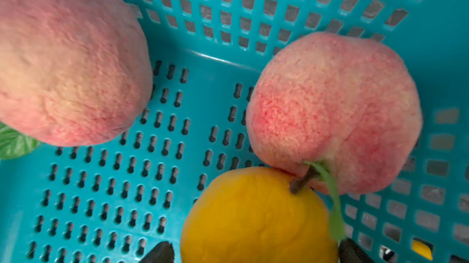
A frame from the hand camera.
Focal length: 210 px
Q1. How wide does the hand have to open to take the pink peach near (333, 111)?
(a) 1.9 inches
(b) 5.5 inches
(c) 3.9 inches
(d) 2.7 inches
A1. (d)

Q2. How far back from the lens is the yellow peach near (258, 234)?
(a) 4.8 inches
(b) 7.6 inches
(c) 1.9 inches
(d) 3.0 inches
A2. (d)

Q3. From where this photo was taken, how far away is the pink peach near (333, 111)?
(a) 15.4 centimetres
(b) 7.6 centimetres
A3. (b)

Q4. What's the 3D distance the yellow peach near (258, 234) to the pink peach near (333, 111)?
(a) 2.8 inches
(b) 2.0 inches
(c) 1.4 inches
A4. (b)

